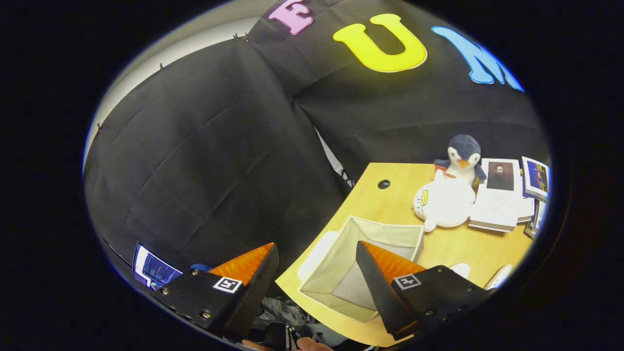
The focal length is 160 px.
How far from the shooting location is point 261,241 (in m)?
0.849

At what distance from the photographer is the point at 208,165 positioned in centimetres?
63.6

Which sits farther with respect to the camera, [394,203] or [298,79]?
[298,79]

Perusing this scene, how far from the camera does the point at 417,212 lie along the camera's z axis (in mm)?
421

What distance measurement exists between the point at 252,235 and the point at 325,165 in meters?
0.697

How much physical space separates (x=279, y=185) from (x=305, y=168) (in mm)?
205

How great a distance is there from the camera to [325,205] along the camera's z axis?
110.1 centimetres

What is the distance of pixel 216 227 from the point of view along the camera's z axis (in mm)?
673

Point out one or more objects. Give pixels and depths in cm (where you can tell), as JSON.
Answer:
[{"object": "white plush toy", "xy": [443, 202], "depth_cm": 32.0}, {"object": "storage box", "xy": [358, 265]}, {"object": "penguin toy", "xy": [463, 153]}, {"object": "wooden table", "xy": [390, 200], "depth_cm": 57.7}]

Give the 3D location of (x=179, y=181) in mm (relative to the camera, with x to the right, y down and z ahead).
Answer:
(-642, -2, 541)

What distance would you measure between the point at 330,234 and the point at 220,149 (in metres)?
0.675

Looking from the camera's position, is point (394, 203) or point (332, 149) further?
point (332, 149)

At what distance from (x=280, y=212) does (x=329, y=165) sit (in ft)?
1.611

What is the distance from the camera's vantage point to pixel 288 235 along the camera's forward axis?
952 mm

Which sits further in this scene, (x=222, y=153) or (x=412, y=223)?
(x=222, y=153)

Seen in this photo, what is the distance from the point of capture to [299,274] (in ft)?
1.633

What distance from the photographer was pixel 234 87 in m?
0.636

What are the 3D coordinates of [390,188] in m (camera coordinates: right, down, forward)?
(0.308, 0.031, 0.623)
